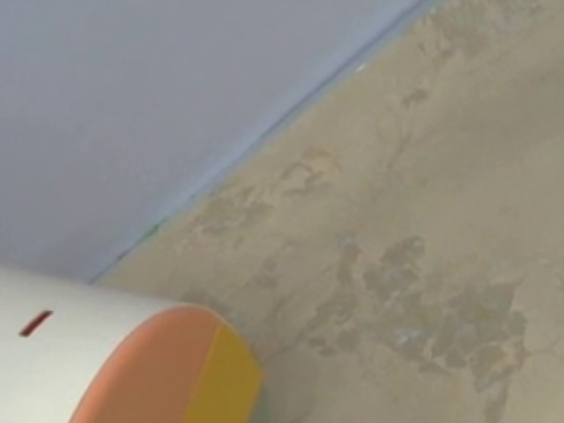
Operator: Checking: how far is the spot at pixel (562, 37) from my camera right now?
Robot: 72.8 cm
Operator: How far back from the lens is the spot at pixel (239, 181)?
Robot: 73.5 cm
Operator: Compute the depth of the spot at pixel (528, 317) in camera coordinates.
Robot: 58.6 cm
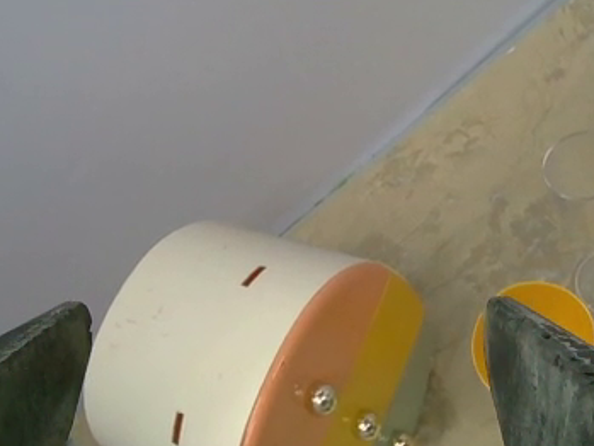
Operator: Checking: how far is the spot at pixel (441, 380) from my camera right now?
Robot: 62.7 cm
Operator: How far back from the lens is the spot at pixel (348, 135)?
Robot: 76.8 cm
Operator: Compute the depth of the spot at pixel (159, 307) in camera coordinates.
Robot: 49.5 cm
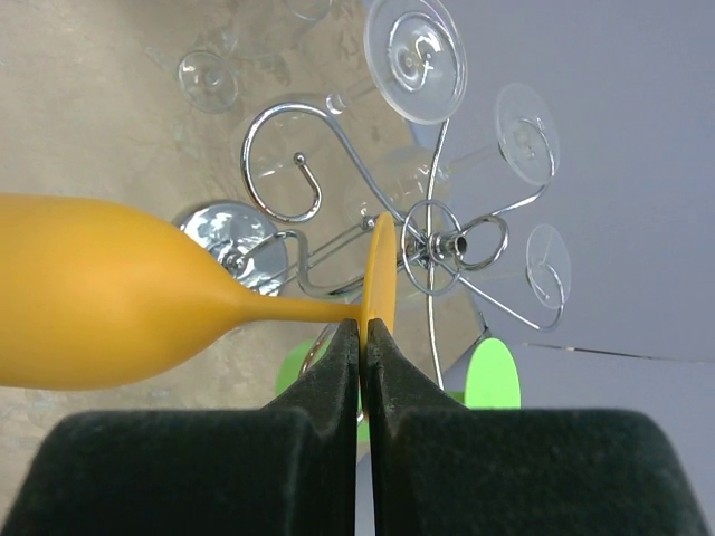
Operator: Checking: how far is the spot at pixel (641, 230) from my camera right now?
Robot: 56.4 cm
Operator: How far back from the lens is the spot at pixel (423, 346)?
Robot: 71.4 cm
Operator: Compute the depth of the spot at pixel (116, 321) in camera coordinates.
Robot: 14.6 cm
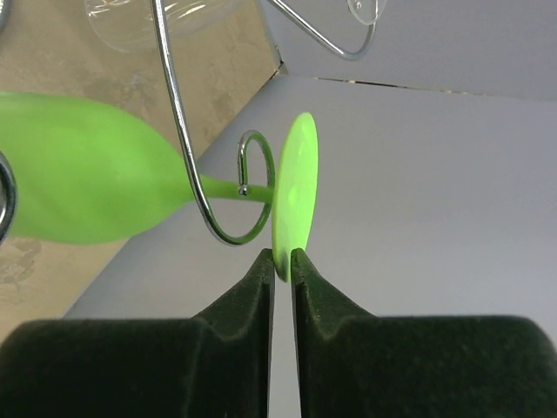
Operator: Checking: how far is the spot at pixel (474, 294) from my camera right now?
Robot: 36.3 cm
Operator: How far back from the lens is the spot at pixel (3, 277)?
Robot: 37.3 cm
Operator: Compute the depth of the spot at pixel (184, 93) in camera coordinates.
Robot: 49.6 cm
